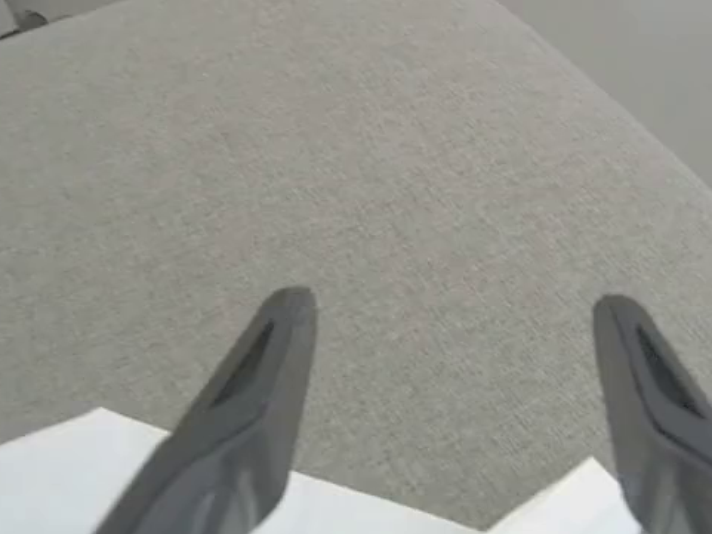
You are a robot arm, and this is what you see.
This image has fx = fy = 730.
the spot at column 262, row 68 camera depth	34.5 centimetres
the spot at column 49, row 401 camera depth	24.4 centimetres
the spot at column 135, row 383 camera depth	24.7 centimetres
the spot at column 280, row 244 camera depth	28.0 centimetres
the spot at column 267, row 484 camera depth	8.6 centimetres
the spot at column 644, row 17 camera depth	90.9 centimetres
